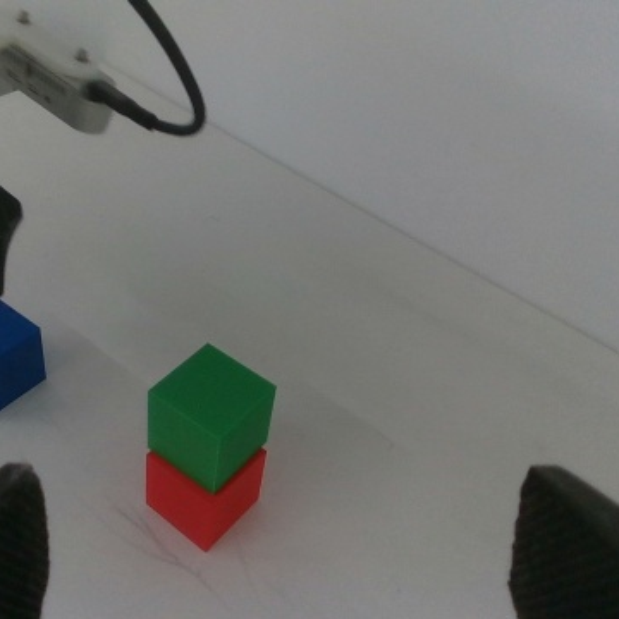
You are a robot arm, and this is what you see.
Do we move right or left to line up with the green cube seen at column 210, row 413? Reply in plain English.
Aligning the TCP with the green cube seen at column 210, row 413 requires a shift to the left.
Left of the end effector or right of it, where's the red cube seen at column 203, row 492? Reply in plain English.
To center on the red cube seen at column 203, row 492, the arm must translate left.
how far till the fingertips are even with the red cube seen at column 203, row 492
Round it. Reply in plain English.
The red cube seen at column 203, row 492 lies ahead of the gripper tips, along the gripper axis, by 0.27m.
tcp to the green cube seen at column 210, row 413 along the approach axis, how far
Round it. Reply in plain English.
The remaining forward travel before the fingers are even with the green cube seen at column 210, row 413 is 0.26m.
